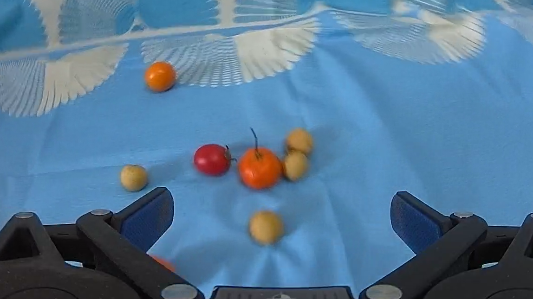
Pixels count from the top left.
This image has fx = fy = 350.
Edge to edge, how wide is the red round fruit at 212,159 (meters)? 0.034m
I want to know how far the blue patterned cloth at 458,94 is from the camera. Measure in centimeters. 39.5cm
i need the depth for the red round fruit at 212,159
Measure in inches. 12.1in
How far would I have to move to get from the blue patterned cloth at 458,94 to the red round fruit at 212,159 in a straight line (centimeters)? 30.1cm
